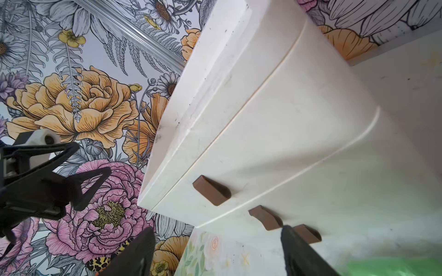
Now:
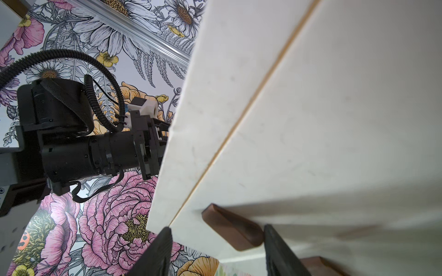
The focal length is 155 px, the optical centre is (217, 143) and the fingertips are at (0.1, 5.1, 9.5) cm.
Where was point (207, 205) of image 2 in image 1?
[198, 177]
